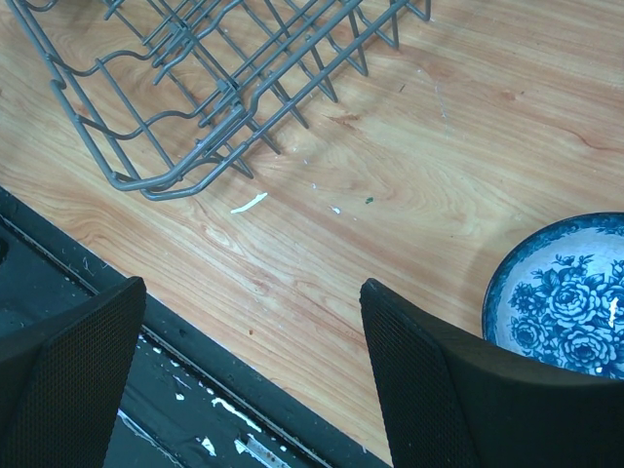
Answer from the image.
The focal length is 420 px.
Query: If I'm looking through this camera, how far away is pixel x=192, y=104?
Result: Somewhere near 36.4 centimetres.
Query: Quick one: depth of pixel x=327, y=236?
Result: I'd say 31.9 centimetres.
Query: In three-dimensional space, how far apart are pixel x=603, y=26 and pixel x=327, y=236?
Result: My estimate is 22.7 centimetres.
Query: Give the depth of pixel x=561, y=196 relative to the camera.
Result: I'd say 28.6 centimetres.
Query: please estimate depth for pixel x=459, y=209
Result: The camera is 30.0 centimetres from pixel x=459, y=209.
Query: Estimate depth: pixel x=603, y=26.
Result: Close to 29.3 centimetres.
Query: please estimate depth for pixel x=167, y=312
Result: Around 35.6 centimetres.
